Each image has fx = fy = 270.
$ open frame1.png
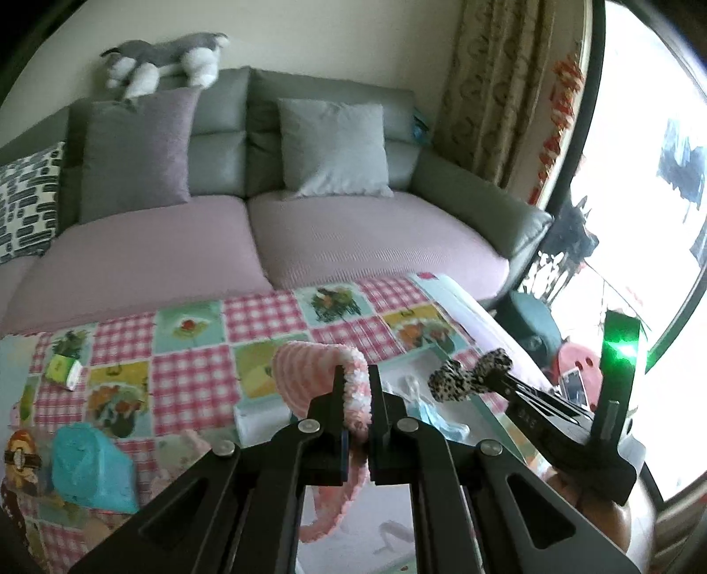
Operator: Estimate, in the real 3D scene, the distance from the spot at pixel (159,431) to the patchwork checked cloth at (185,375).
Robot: The distance is about 9 centimeters.
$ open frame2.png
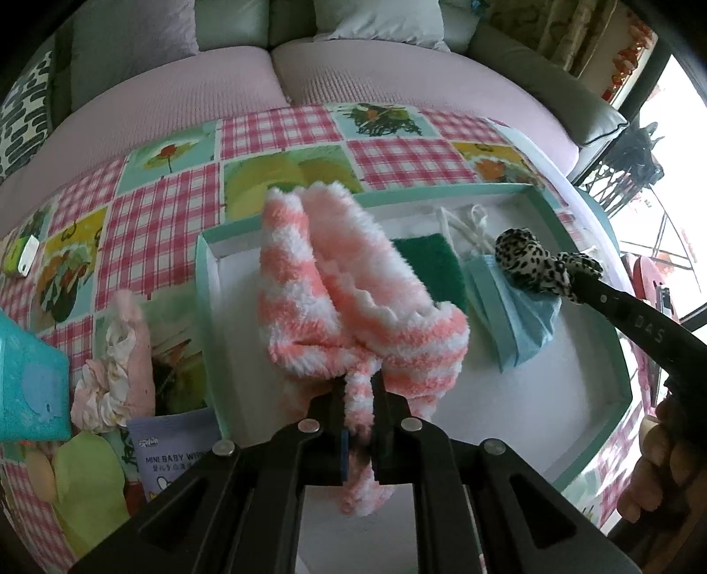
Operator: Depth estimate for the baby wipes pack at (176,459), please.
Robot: The camera is 10 centimeters from the baby wipes pack at (176,459).
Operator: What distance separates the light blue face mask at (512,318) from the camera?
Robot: 15 centimeters or so.
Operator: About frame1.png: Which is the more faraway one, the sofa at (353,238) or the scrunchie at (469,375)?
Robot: The more distant is the sofa.
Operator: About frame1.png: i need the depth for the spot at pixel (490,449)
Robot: The spot at pixel (490,449) sits about 6 centimeters away.
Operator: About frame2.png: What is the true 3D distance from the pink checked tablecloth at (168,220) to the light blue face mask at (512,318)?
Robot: Best guess: 27 centimeters.
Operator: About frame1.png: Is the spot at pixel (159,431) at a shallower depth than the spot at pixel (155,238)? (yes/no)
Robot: Yes
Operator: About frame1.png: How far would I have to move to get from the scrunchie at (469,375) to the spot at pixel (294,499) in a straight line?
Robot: They're about 23 centimeters apart.
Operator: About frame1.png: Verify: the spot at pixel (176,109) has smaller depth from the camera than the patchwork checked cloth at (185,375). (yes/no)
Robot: No
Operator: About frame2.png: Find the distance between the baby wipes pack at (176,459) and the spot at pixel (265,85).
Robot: About 50 centimeters.
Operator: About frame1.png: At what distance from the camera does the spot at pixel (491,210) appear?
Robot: I'd estimate 89 centimeters.
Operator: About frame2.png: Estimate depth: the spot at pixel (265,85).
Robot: 32 centimeters or so.
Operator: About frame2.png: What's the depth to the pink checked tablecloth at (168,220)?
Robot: Around 18 centimeters.
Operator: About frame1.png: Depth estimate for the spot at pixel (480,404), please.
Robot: It's 32 centimeters away.
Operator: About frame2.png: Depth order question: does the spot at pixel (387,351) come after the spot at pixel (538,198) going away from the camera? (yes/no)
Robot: No
